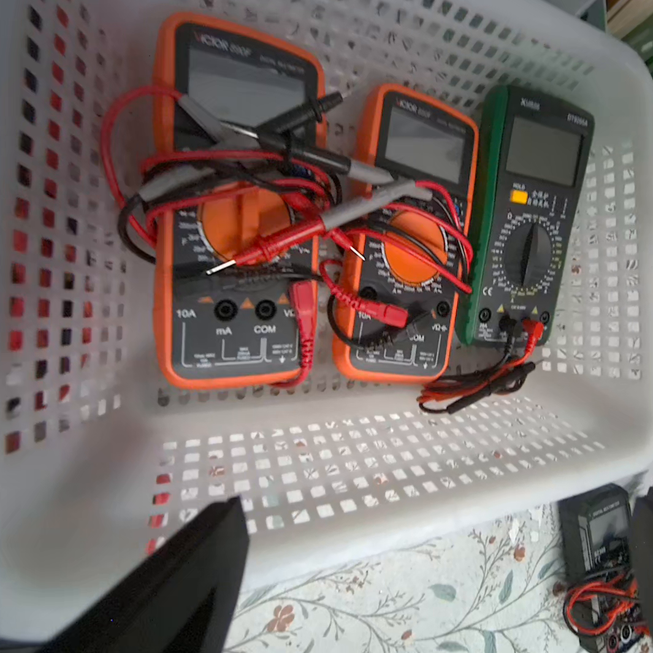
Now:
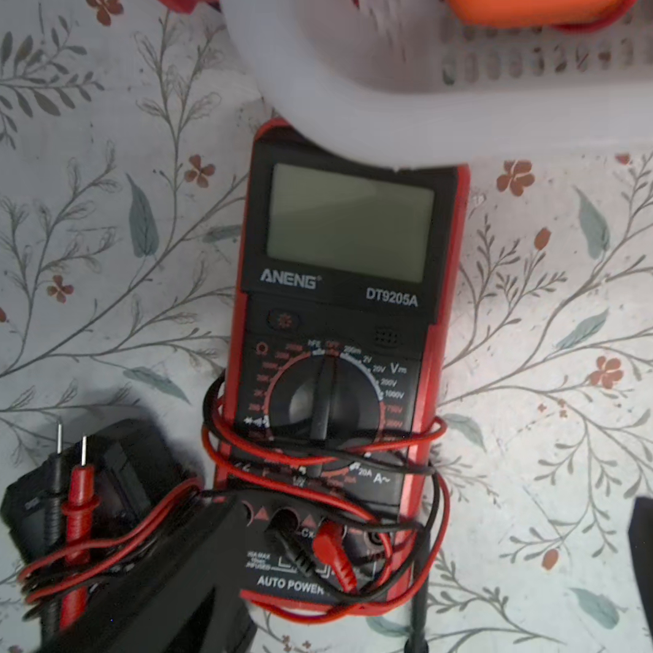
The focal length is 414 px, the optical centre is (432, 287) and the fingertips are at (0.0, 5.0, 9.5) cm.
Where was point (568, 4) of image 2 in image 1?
[254, 381]
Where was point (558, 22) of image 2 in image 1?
[250, 387]
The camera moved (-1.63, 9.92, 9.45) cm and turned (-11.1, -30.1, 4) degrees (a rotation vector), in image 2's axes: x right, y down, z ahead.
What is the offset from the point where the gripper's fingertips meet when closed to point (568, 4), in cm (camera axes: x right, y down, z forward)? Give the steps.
Same point in image 1: (254, 381)
Lens distortion: small, but non-square pixels can throw off triangulation
Depth ≈ 14.7 cm
Right of the camera ≈ 4.8 cm
Down from the camera ≈ -9.4 cm
From the fingertips = (right, down, depth) − fingertips = (4.8, -9.4, 14.7) − (0.0, 5.0, 9.5) = (4.8, -14.4, 5.2) cm
Between the fingers? no
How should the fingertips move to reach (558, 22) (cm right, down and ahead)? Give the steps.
Same point in image 1: (250, 387)
Lens distortion: small, but non-square pixels can throw off triangulation
Depth ≈ 15.4 cm
Right of the camera ≈ 4.7 cm
Down from the camera ≈ -9.2 cm
From the fingertips = (right, down, depth) − fingertips = (4.7, -9.2, 15.4) − (0.0, 5.0, 9.5) = (4.7, -14.2, 5.9) cm
Between the fingers? no
